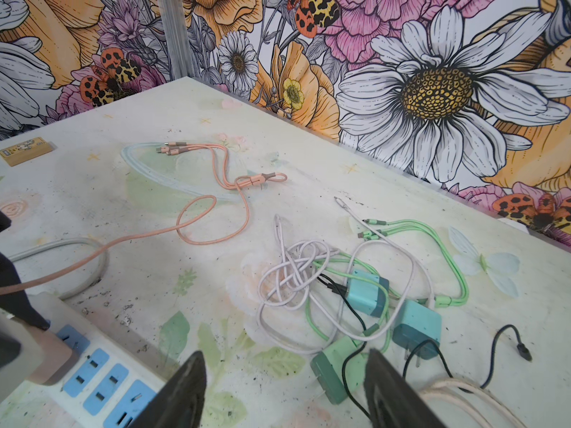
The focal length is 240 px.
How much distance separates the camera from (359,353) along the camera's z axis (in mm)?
230

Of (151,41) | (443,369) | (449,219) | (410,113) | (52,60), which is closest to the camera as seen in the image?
(443,369)

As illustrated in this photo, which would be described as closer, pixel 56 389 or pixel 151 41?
pixel 56 389

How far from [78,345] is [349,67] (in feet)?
1.808

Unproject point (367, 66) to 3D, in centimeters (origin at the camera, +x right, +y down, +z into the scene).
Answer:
(15.1, -25.2, 45.3)

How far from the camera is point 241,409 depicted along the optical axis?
0.215m

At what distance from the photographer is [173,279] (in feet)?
0.961

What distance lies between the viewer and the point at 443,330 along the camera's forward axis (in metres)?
0.282

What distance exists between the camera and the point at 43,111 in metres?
0.508

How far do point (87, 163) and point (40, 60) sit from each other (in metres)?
0.245

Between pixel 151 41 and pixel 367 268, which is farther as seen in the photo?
pixel 151 41

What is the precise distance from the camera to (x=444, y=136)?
1.438 feet

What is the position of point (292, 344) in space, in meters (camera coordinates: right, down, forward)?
(0.008, 0.134, 0.256)

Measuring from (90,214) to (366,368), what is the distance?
40.8 centimetres

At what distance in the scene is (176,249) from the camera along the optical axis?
0.320 metres

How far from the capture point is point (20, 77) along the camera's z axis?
0.465m

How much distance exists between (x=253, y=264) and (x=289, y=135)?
0.310 metres

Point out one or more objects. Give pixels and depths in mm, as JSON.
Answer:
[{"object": "tabletop", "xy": [135, 207], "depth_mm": 361}, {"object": "tangled chargers", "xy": [366, 293], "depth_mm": 274}]
